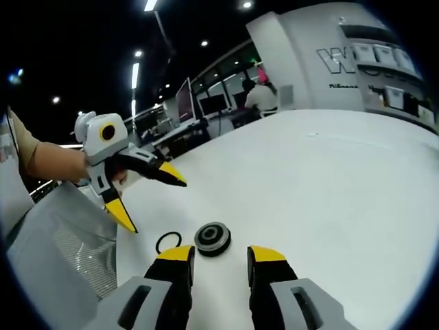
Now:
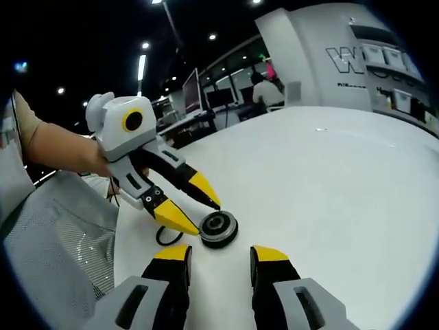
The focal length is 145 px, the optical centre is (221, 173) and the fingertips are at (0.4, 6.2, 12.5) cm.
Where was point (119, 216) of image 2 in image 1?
[119, 226]
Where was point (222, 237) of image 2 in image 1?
[216, 246]
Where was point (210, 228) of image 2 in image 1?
[204, 238]
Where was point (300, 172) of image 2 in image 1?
[293, 179]
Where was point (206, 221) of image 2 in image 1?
[201, 232]
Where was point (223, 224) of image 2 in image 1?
[217, 234]
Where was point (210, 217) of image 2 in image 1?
[205, 228]
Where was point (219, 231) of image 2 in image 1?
[213, 241]
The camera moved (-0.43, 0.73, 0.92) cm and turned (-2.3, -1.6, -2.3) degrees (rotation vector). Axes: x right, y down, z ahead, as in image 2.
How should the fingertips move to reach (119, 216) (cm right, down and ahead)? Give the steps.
Match in image 1: (119, 226)
Lens distortion: too large to triangulate
Estimated depth ≈ 25.5 cm
Right of the camera ≈ -22.7 cm
Down from the camera ≈ 9.4 cm
From the fingertips = (right, down, depth) − fingertips = (-22.7, 9.4, 25.5) − (0.4, 6.2, 12.5) = (-23.1, 3.2, 13.0) cm
Between the fingers? no
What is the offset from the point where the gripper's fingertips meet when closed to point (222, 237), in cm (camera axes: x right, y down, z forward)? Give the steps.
Match in image 1: (216, 246)
Lens distortion: small
Without the rotation = (216, 246) rotated by (2.3, 1.6, 2.3) degrees = (217, 239)
Shift in x = 217 − 222 = -5 px, too small to triangulate
Estimated depth ≈ 13.3 cm
Right of the camera ≈ 0.1 cm
Down from the camera ≈ 6.3 cm
From the fingertips = (right, down, depth) − fingertips = (0.1, 6.3, 13.3) − (0.4, 6.2, 12.5) = (-0.3, 0.1, 0.8) cm
Between the fingers? maybe
